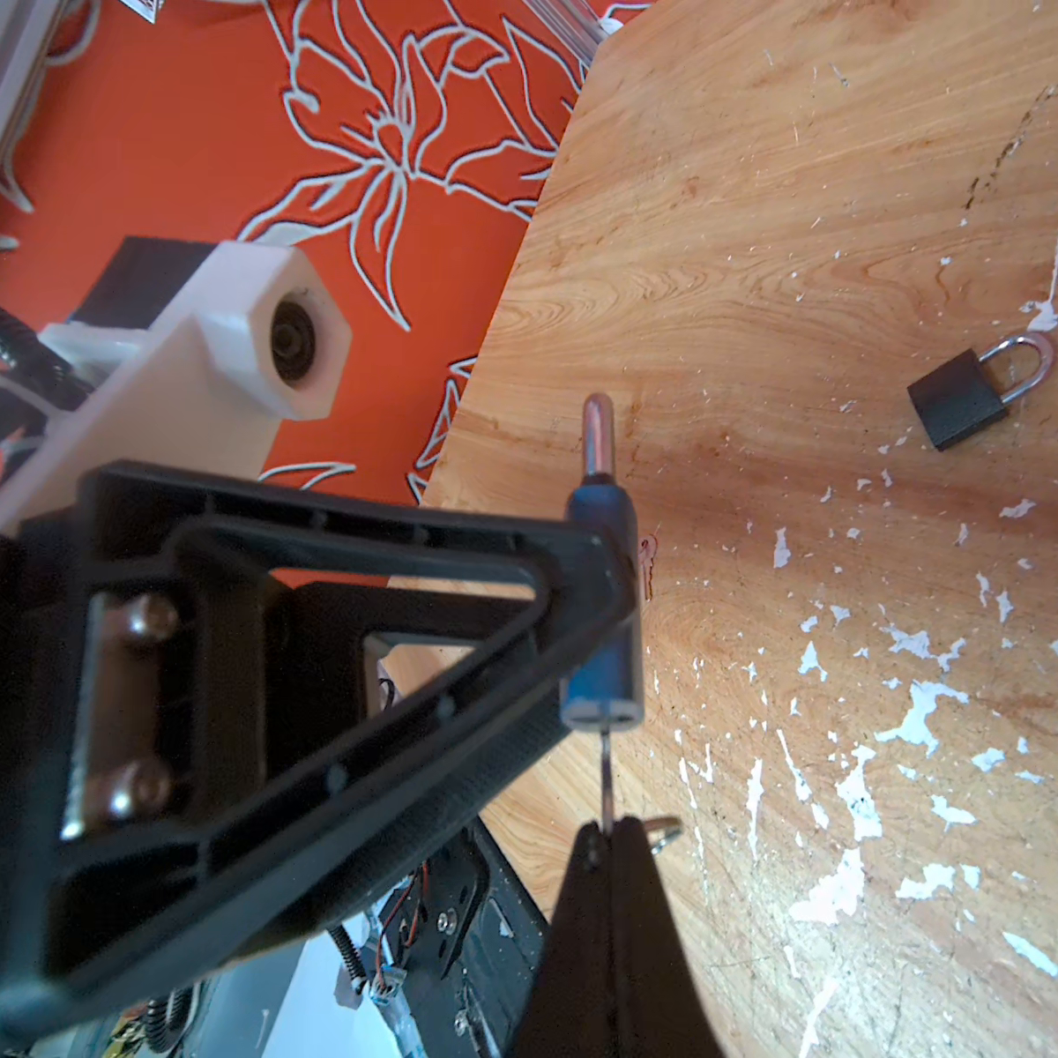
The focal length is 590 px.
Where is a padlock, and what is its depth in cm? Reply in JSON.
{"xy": [957, 402], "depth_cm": 24.3}
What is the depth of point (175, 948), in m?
0.069
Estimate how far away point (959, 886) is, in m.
0.203
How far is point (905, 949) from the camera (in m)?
0.209
